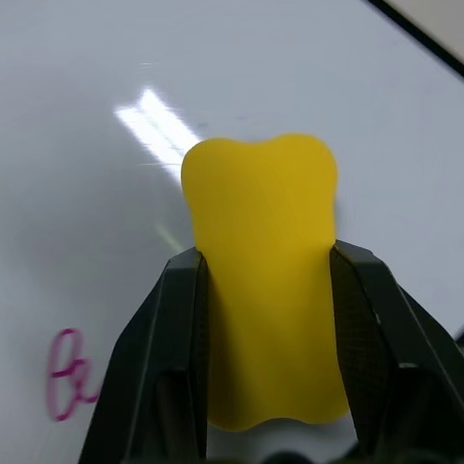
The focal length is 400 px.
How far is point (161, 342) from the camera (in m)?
0.065
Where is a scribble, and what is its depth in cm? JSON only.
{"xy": [76, 369], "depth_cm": 10.5}
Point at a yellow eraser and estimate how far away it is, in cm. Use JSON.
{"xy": [259, 198], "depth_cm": 9.4}
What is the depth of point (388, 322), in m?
0.066
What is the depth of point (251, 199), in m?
0.094
